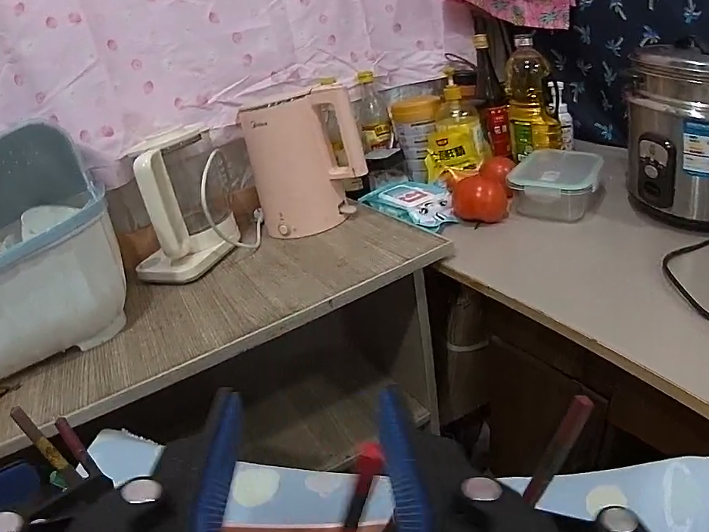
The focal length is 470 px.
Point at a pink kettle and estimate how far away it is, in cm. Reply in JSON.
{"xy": [300, 172], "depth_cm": 72.3}
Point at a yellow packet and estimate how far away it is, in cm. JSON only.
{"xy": [447, 149], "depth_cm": 80.0}
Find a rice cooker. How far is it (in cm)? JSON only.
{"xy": [689, 138], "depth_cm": 46.0}
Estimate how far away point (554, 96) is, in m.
0.798
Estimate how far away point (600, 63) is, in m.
0.815
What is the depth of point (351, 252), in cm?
67.9
